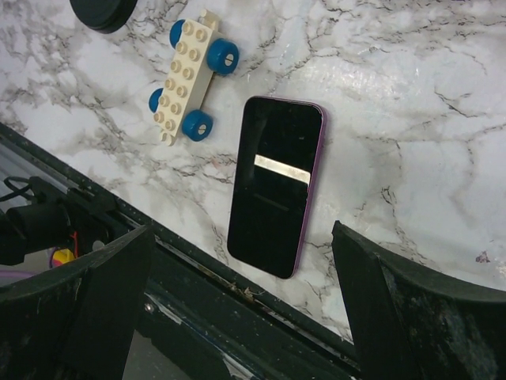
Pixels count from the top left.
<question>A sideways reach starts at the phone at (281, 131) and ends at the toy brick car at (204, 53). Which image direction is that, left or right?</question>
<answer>Left.</answer>
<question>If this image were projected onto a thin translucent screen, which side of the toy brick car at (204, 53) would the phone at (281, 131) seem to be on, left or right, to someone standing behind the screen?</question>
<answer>Left.</answer>
